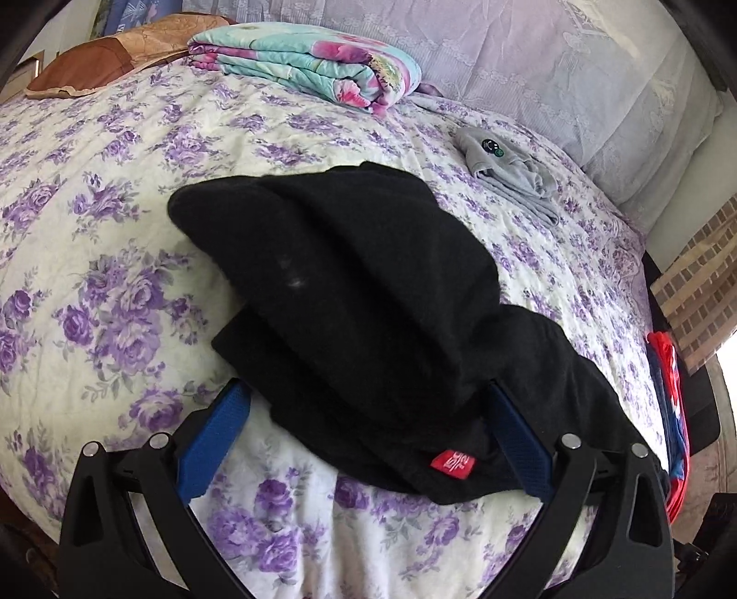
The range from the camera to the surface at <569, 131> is 56 centimeters.
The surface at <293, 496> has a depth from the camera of 9 centimeters.
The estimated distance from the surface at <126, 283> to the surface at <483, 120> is 81 centimeters.
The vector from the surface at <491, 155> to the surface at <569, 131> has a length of 42 centimeters.
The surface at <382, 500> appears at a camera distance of 11 centimeters.
